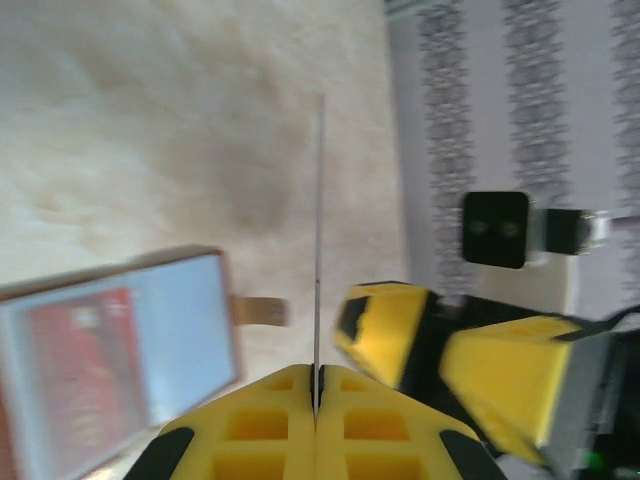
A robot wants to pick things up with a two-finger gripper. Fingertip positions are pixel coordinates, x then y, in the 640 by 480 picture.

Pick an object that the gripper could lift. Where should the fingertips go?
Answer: [[245, 276], [263, 346]]

